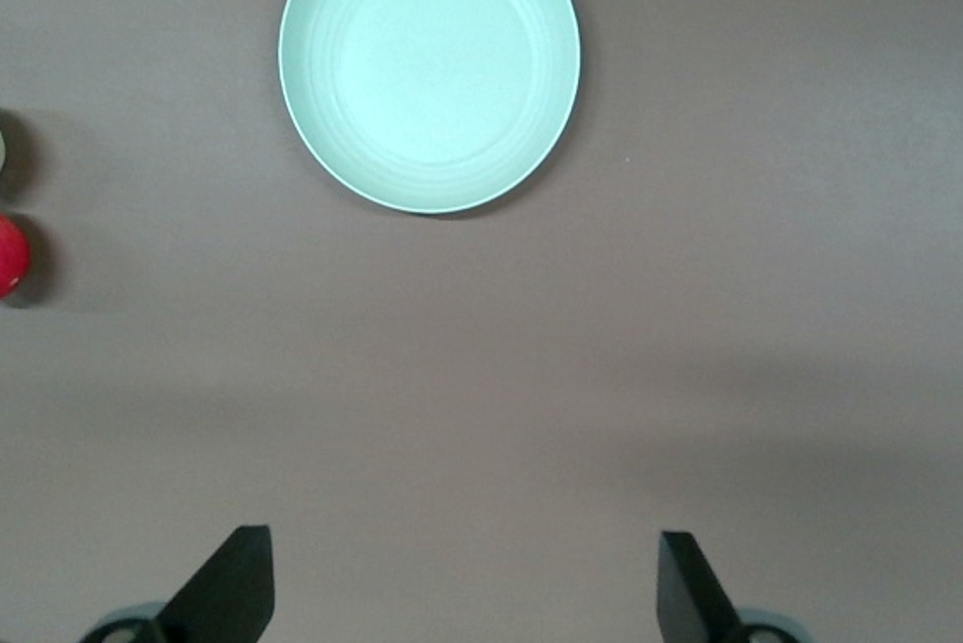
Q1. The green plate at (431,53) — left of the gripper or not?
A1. yes

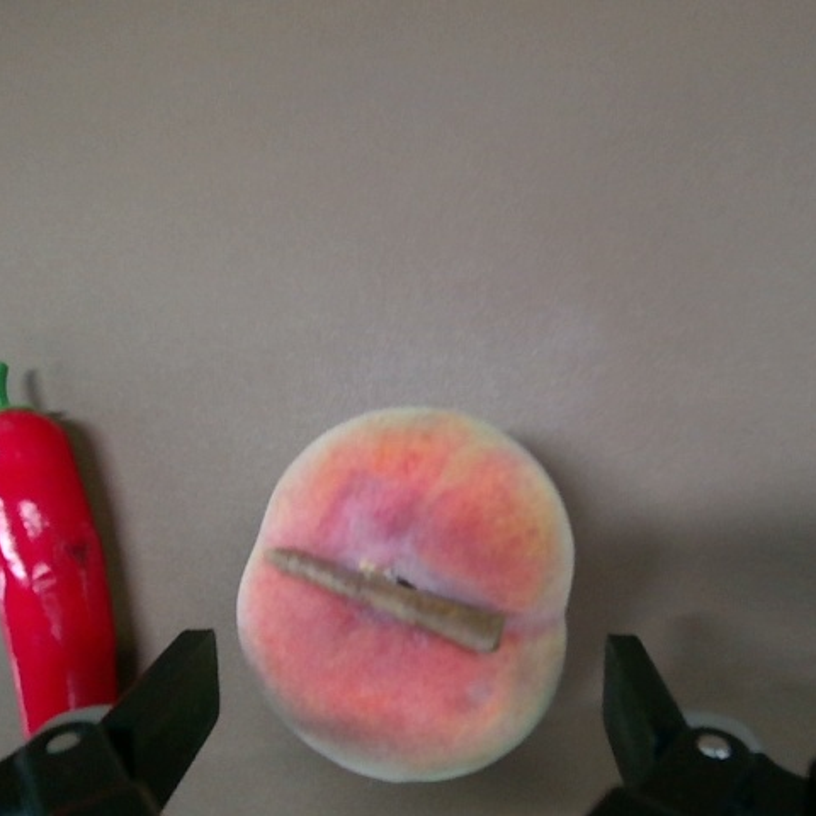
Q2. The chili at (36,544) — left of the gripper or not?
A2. yes

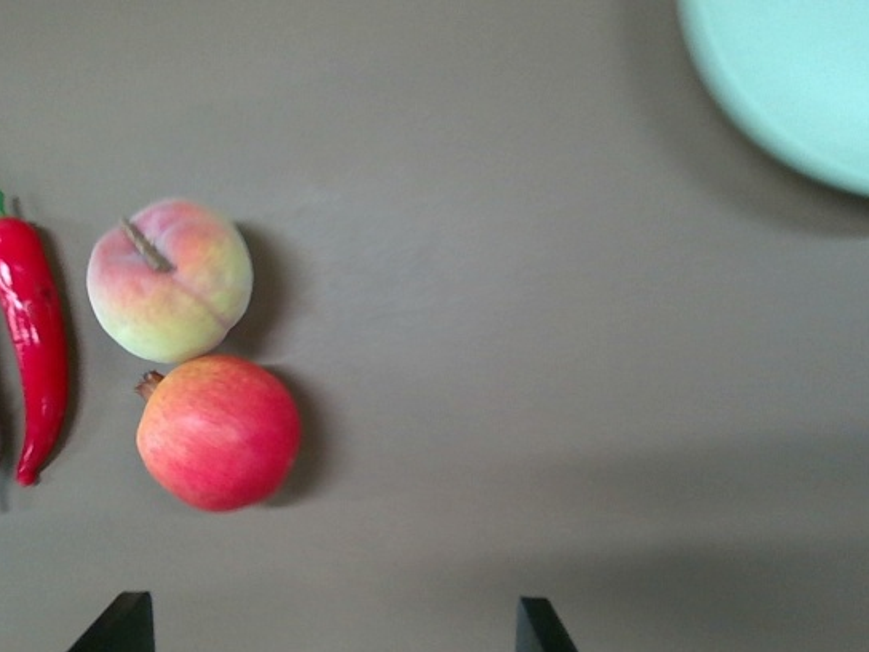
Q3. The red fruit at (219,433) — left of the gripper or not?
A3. yes

